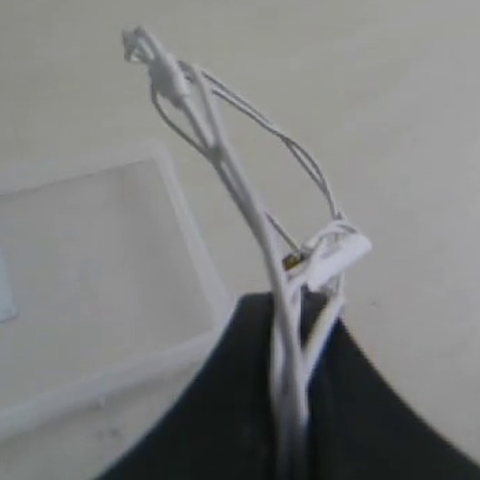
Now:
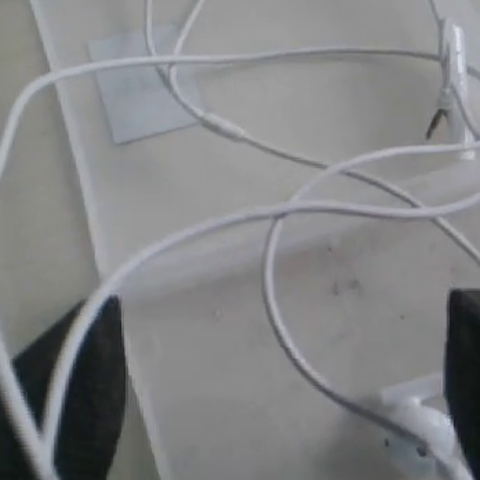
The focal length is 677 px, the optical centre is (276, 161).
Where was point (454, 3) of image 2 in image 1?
[202, 226]
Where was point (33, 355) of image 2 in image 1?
on the gripper
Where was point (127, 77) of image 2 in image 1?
out of view
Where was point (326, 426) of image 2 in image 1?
out of view
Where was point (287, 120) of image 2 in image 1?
[78, 313]
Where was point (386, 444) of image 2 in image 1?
out of view
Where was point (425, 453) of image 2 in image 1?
out of view
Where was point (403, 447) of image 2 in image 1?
out of view
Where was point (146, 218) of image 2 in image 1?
out of view
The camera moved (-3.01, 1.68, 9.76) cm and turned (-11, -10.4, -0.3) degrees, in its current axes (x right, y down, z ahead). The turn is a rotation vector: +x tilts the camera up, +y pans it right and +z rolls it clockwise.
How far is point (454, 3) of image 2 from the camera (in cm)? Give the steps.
In image 1: (202, 226)
Lens distortion: small
Without the rotation = (202, 226) rotated by (11, 10.4, 0.3) degrees = (326, 95)
Shift in x = 326 - 454 = -128 px
Pixels from centre = 326 - 276 = 50 px
Depth = (focal length * move right - pixels from centre * move ahead) / shift = (677 * (-3.01) - 50 * 9.76) / (-128) = (-2037.77 - 488) / (-128) = -2525.77 / (-128) = 19.7 cm
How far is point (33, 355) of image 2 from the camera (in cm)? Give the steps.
In image 1: it moves with the camera, so can't triangulate
Depth ~ 9.4 cm
